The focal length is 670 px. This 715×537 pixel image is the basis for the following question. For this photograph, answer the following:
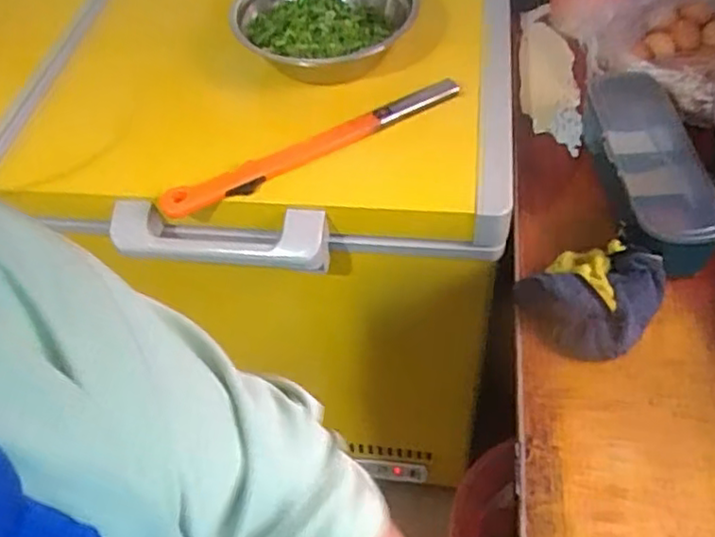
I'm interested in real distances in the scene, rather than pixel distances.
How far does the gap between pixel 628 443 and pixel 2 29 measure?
1.240 metres

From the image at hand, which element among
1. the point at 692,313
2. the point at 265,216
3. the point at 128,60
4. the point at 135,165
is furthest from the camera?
the point at 135,165

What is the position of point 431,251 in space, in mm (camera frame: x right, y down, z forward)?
(86, -19, 784)

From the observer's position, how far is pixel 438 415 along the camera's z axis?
3.554 feet

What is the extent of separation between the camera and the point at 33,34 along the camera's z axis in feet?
4.049

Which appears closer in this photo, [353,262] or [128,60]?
[353,262]

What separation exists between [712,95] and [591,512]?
0.534 metres

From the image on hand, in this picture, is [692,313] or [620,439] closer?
[620,439]

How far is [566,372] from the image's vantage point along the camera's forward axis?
0.660 meters

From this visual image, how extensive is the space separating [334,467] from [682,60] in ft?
2.338

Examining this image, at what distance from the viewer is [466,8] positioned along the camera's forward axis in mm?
1100

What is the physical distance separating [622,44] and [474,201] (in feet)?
1.181

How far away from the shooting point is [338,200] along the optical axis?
2.447 ft

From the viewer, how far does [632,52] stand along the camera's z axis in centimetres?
89.5

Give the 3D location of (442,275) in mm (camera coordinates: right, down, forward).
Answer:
(104, 8, 820)

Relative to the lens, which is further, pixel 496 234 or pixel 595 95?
pixel 595 95

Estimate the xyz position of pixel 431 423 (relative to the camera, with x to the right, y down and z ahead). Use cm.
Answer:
(12.0, 25.1, 110.0)

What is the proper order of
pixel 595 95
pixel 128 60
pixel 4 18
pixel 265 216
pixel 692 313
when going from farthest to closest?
pixel 128 60 > pixel 4 18 > pixel 595 95 > pixel 265 216 > pixel 692 313

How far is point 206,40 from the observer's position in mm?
1244

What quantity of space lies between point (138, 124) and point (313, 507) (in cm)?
128.7

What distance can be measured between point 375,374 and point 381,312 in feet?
0.531

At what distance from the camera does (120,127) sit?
148.1cm

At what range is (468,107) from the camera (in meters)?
0.814
